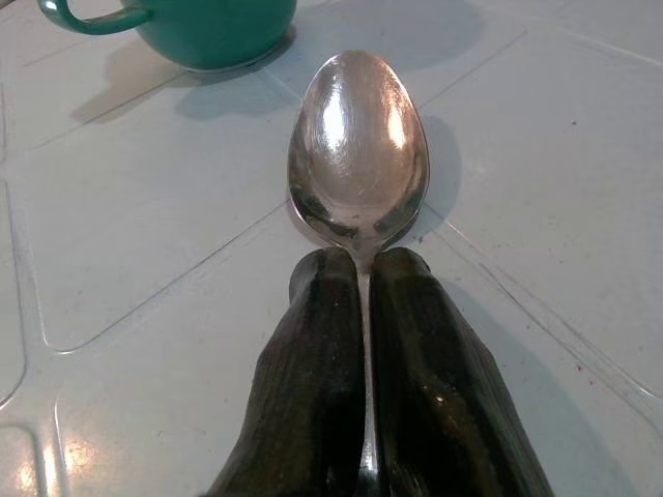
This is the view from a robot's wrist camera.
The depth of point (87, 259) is 12 cm.
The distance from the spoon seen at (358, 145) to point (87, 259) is 9 cm.
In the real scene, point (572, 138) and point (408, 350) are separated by 9 cm, point to point.
